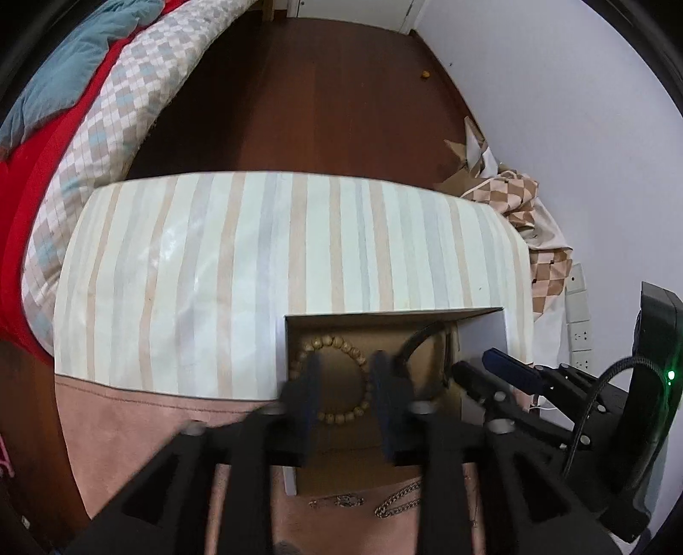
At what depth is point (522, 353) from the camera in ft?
0.855

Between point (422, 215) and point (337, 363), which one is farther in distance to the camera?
point (422, 215)

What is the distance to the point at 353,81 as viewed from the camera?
0.996m

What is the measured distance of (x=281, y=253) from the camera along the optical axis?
0.773 ft

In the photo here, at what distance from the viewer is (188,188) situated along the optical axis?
0.768ft

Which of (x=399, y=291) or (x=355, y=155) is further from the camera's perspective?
(x=355, y=155)

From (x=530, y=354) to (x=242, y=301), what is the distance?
0.342 m

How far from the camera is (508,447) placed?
2.13 inches

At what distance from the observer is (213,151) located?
745mm

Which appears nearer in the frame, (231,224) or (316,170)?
(231,224)

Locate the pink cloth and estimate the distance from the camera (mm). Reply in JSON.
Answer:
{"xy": [140, 423], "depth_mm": 163}

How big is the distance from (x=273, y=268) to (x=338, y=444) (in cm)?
16.9

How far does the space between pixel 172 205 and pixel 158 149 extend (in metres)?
0.788

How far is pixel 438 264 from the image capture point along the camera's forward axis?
26.7 cm

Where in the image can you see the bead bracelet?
(337,378)

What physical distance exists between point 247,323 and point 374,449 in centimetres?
16.1

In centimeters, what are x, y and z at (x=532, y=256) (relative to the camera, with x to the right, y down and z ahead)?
(53.8, -6.5, 59.8)

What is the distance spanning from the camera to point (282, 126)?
832 mm

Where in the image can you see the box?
[279, 350]

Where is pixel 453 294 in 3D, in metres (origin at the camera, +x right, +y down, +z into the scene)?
(0.120, 0.017, 0.262)
